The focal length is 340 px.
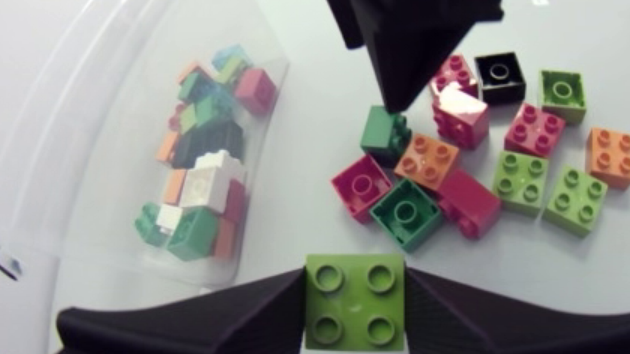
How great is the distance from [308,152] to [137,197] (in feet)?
0.46

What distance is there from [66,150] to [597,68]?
0.34 m

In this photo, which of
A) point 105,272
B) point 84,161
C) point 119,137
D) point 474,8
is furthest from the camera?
point 105,272

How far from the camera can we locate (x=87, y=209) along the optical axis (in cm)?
14.1

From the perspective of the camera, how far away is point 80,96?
4.93 inches

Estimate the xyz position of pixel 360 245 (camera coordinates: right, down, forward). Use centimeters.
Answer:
(3.0, 4.5, 21.9)

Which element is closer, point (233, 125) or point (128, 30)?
point (128, 30)

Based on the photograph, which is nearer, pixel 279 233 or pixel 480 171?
pixel 480 171

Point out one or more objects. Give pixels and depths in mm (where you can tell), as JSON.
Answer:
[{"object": "brick", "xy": [354, 287], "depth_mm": 95}, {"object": "clear container", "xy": [84, 137]}]

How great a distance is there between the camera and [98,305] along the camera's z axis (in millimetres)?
334

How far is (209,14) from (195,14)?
0.050ft

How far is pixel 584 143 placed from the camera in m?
0.17

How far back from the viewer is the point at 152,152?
0.18 meters

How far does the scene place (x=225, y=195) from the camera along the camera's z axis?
0.25 m

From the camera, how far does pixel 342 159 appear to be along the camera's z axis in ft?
0.83

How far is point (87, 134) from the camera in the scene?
0.14 metres

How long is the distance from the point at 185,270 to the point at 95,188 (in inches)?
3.41

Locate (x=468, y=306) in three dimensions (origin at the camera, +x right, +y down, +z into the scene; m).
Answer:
(0.029, 0.025, 0.057)
